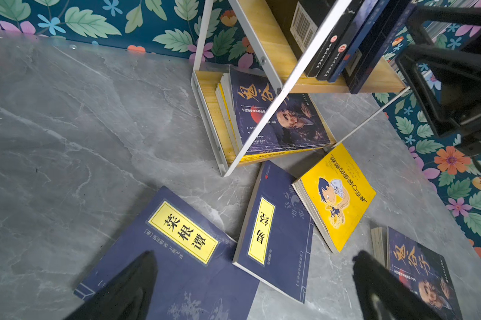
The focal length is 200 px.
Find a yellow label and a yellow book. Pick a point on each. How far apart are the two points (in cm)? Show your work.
Yellow label: at (172, 224), depth ≈ 26.5 cm
Yellow book: at (333, 188), depth ≈ 42.3 cm
Difference in the image plane ≈ 27.1 cm
Depth difference = 42.3 - 26.5 = 15.8 cm
Straight-line distance = √(difference in the image plane² + depth difference²) = √(27.1² + 15.8²) = 31.4 cm
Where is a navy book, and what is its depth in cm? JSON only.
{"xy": [275, 241], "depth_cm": 31.9}
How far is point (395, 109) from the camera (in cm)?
79.5
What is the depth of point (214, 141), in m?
0.363
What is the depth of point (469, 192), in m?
0.640
